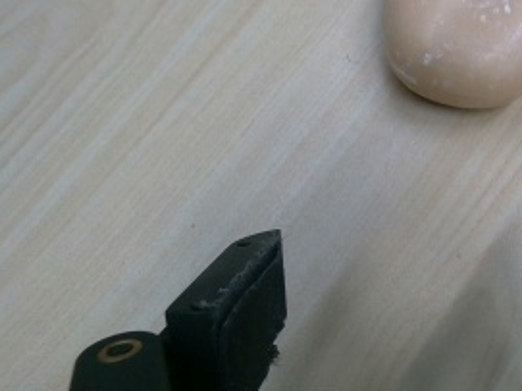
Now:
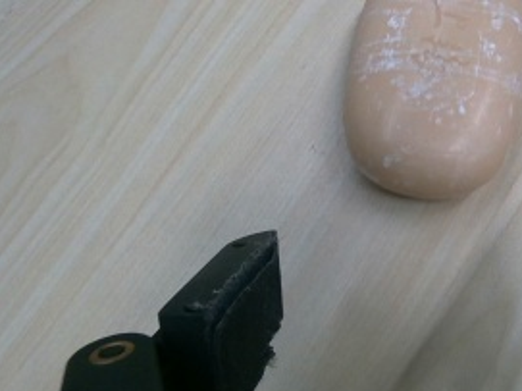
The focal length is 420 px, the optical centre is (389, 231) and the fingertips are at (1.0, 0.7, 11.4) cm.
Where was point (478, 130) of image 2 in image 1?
out of view
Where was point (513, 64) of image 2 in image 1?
out of view
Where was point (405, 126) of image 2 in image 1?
[448, 21]
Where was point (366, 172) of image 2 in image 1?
[404, 72]
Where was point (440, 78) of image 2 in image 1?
out of view
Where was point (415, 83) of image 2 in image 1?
out of view
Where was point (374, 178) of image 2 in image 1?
[412, 78]
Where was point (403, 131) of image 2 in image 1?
[446, 27]
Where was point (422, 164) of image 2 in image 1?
[464, 61]
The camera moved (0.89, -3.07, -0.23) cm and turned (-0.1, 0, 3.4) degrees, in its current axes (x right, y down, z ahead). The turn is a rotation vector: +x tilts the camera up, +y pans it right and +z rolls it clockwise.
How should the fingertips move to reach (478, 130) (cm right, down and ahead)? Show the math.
Same point in image 1: out of view, so can't triangulate
Depth by eye ≈ 12.1 cm
Right of the camera = (x - centre x) · depth / focal length = (478 - 389) · 12.1 / 420 = 2.6 cm
Down from the camera = (y - centre y) · depth / focal length = (130 - 231) · 12.1 / 420 = -2.9 cm
Offset = (right, down, depth) - fingertips = (2.6, -2.9, 12.1) - (1.0, 0.7, 11.4) = (1.6, -3.6, 0.7) cm
Is that point where the fingertips would close? no
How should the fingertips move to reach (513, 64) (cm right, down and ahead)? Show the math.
Same point in image 1: out of view, so can't triangulate
Depth by eye ≈ 12.8 cm
Right of the camera = (x - centre x) · depth / focal length = (513 - 389) · 12.8 / 420 = 3.8 cm
Down from the camera = (y - centre y) · depth / focal length = (64 - 231) · 12.8 / 420 = -5.1 cm
Offset = (right, down, depth) - fingertips = (3.8, -5.1, 12.8) - (1.0, 0.7, 11.4) = (2.8, -5.8, 1.4) cm
Is that point where the fingertips would close? no
